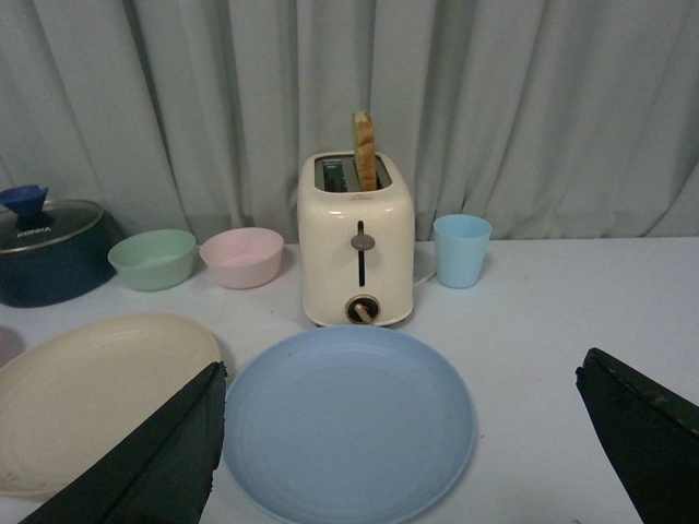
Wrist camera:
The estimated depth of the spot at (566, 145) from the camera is 63.4 cm.
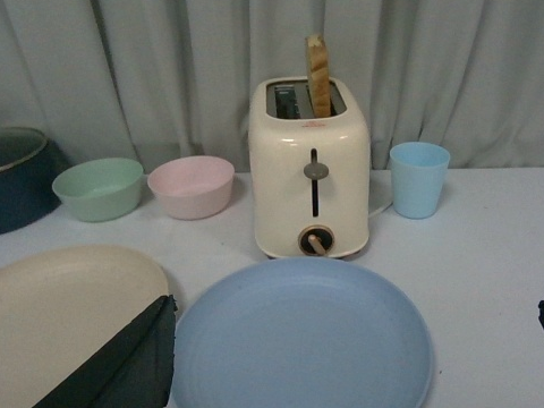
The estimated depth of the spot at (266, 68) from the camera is 61.5 cm.
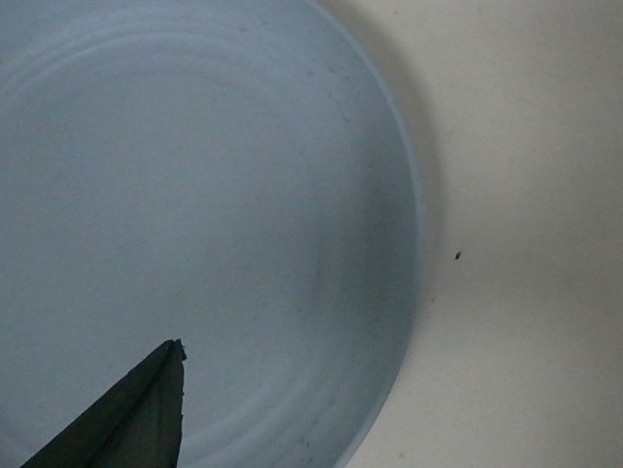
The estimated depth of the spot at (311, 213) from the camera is 21.3 cm.
